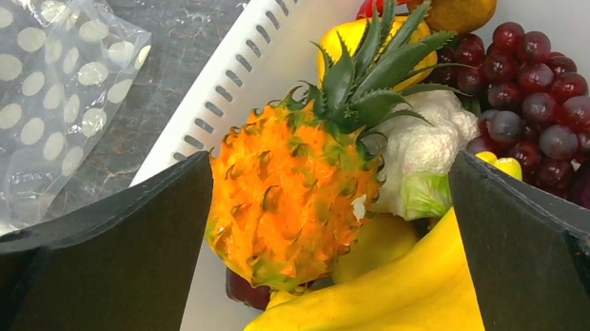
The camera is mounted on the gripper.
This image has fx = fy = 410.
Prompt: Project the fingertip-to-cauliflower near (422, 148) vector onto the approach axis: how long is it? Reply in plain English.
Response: Roughly 6.2 centimeters ahead of the tips.

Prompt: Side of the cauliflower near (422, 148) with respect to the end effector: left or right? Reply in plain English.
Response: Easy: right.

